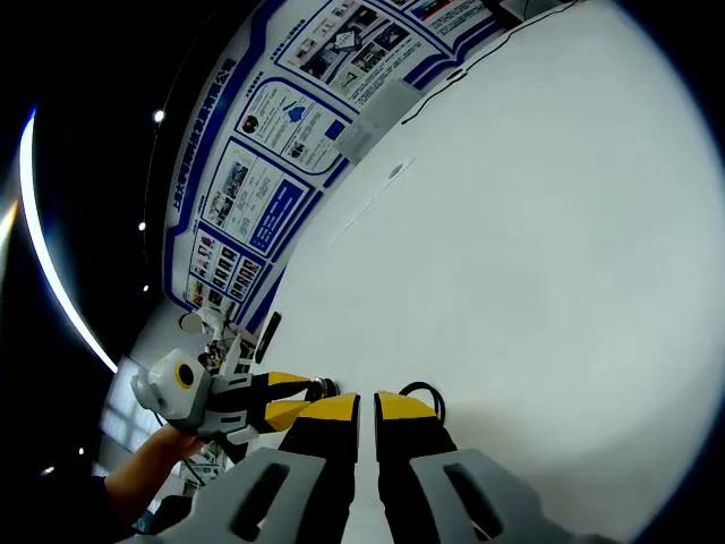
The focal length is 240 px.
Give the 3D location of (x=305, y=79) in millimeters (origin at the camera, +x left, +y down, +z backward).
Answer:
(515, -1677, -1432)

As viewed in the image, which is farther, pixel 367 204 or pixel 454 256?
pixel 367 204

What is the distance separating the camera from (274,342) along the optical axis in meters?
0.552

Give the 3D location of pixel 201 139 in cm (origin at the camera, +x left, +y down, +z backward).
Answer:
(171.3, -145.5, -171.6)

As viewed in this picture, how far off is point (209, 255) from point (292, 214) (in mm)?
1425

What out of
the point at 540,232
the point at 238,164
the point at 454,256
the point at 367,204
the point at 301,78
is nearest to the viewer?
the point at 540,232

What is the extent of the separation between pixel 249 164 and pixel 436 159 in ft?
7.509

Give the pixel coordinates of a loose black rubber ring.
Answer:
[421, 393]

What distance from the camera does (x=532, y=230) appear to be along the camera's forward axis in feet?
0.425

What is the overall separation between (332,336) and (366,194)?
362 millimetres

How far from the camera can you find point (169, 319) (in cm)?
328.8

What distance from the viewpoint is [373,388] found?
0.185 metres

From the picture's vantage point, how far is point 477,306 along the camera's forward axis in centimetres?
14.4

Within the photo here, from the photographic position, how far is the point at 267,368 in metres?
0.491

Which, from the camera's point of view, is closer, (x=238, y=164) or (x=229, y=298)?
(x=238, y=164)

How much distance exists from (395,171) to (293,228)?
2235 millimetres

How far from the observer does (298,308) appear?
0.512 metres

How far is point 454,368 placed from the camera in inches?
5.26
